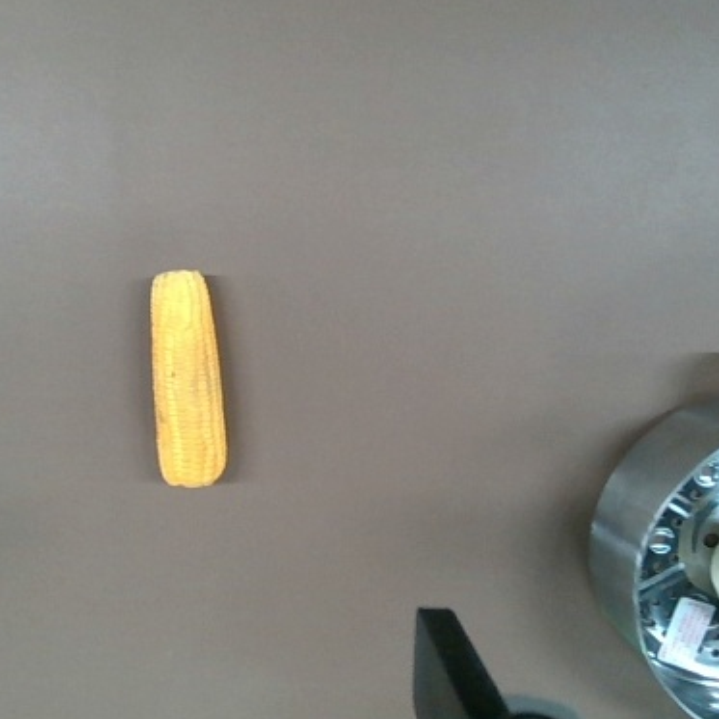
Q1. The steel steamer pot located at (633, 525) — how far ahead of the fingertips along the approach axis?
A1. 32.6 cm

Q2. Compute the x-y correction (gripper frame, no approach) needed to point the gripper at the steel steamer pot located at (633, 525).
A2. right by 27.2 cm and down by 9.5 cm

